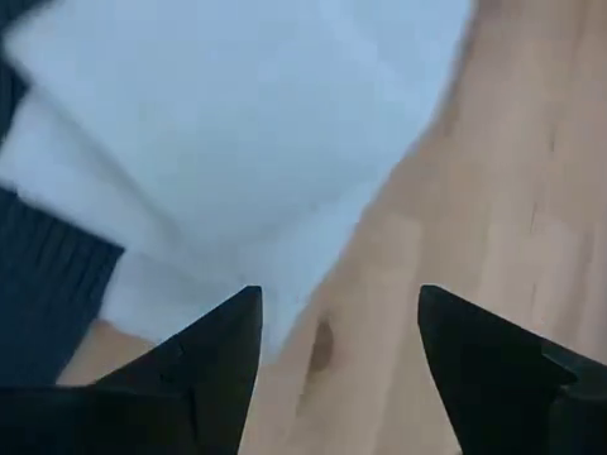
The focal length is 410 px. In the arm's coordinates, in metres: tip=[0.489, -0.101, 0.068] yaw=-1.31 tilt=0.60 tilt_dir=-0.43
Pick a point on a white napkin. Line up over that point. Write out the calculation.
White napkin: pixel (156, 114)
Spot straight below the gripper: (262, 286)
Gap right in the image ≈ -0.044 m
Gap up in the image ≈ 0.063 m
Image right, in the arm's axes = (cos(yaw), sin(yaw)) = (cos(-1.31), sin(-1.31)) = (0.258, -0.966)
Image up, in the arm's axes = (-sin(yaw), cos(yaw)) = (0.966, 0.258)
Move = gap right × image right + gap up × image up = -0.044 × (0.258, -0.966) + 0.063 × (0.966, 0.258) = (0.050, 0.059) m
New position = tip + move = (0.489, -0.101) + (0.050, 0.059) = (0.539, -0.042) m
Distance to move = √(0.050² + 0.059²) = 0.077 m
Already lined up (within 0.02 m)? 0.077 ≥ 0.02, so no
